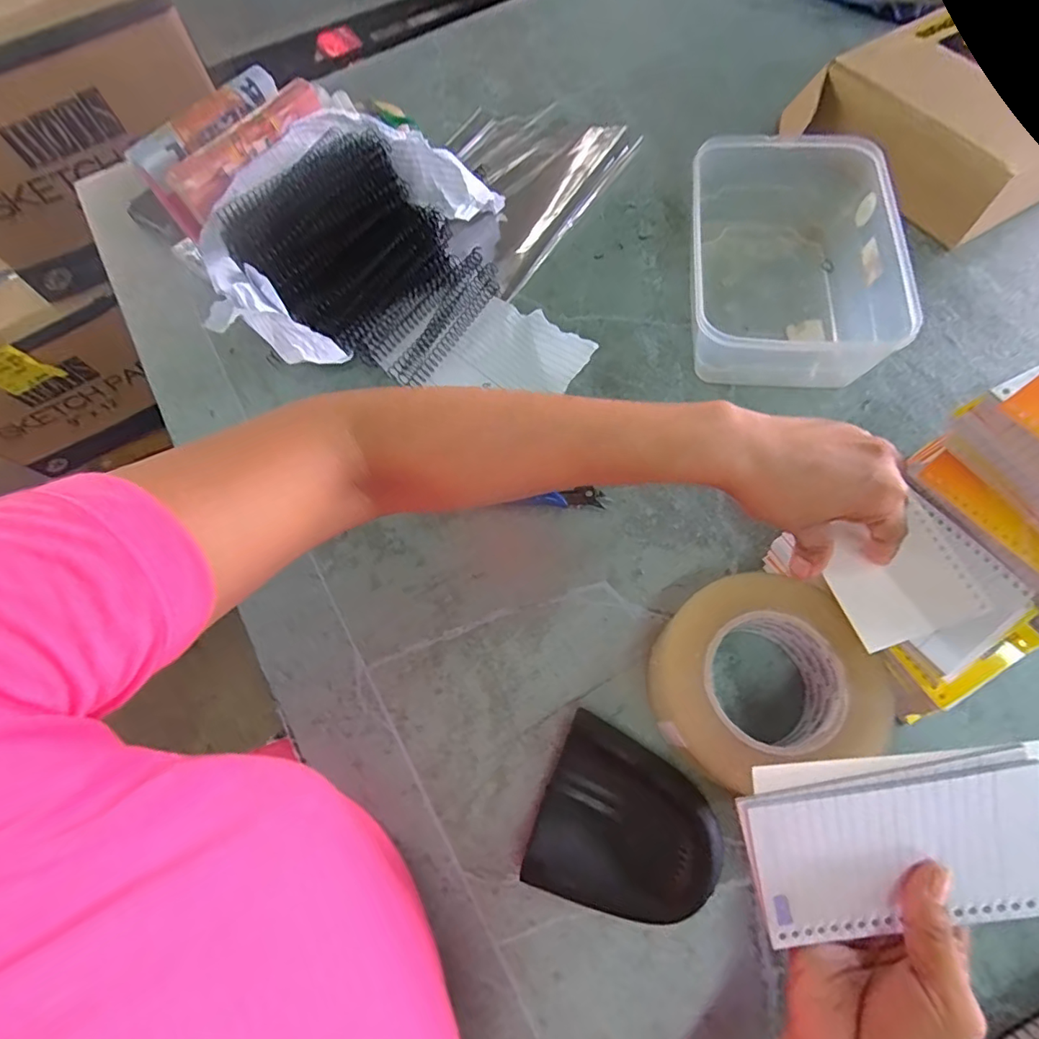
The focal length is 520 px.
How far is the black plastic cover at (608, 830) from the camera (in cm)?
31.8
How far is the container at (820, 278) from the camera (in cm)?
45.5
